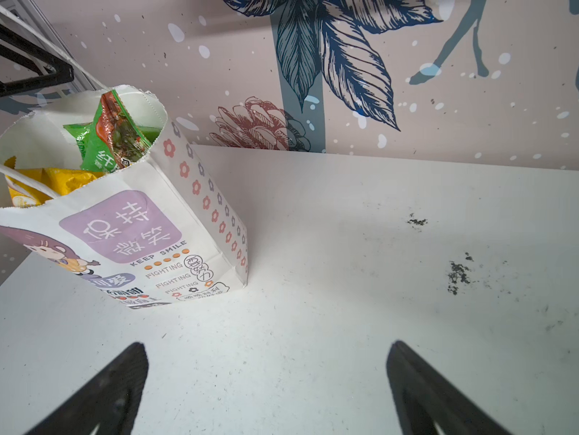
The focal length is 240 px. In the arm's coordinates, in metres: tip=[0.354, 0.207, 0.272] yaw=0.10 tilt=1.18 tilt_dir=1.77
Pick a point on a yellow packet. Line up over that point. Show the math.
Yellow packet: at (64, 180)
Where the gripper would land: (316, 412)
Error right in the picture ≈ -0.212 m
Error up in the picture ≈ 0.157 m
Picture right, in the arm's axes = (cos(yaw), sin(yaw)) = (cos(0.10), sin(0.10)) = (0.995, 0.100)
Picture up, in the arm's axes = (-sin(yaw), cos(yaw)) = (-0.100, 0.995)
Move = error right × picture right + error up × picture up = -0.212 × (0.995, 0.100) + 0.157 × (-0.100, 0.995) = (-0.227, 0.135) m
Target = tip + move = (0.354, 0.207) + (-0.227, 0.135) = (0.127, 0.342) m
Distance to move = √((-0.227)² + 0.135²) = 0.264 m
Lined up already (within 0.02 m)? 0.264 ≥ 0.02, so no
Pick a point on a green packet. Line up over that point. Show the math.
Green packet: at (113, 142)
Where the gripper would land: (316, 412)
Error right in the picture ≈ -0.162 m
Error up in the picture ≈ 0.187 m
Picture right, in the arm's axes = (cos(yaw), sin(yaw)) = (cos(0.10), sin(0.10)) = (0.995, 0.100)
Picture up, in the arm's axes = (-sin(yaw), cos(yaw)) = (-0.100, 0.995)
Move = error right × picture right + error up × picture up = -0.162 × (0.995, 0.100) + 0.187 × (-0.100, 0.995) = (-0.180, 0.170) m
Target = tip + move = (0.354, 0.207) + (-0.180, 0.170) = (0.174, 0.377) m
Distance to move = √((-0.180)² + 0.170²) = 0.248 m
Lined up already (within 0.02 m)? 0.248 ≥ 0.02, so no
